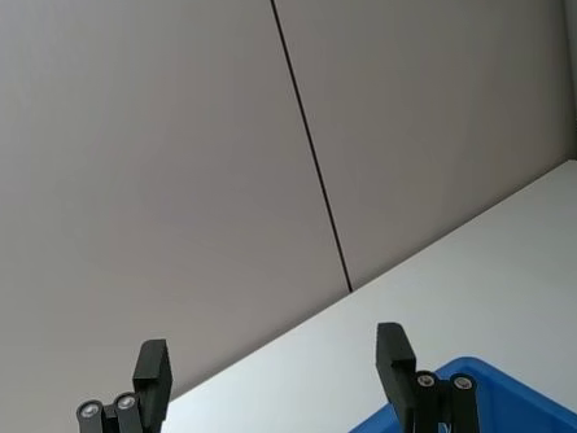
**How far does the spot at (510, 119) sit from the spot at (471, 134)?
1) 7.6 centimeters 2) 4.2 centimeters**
1

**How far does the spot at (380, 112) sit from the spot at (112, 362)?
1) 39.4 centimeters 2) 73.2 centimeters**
1

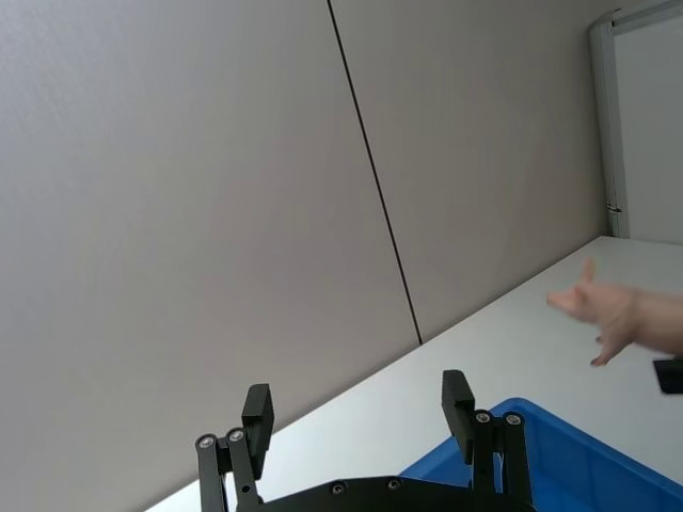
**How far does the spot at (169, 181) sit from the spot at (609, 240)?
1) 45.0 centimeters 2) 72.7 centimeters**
2

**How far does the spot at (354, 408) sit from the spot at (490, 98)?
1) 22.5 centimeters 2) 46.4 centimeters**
2

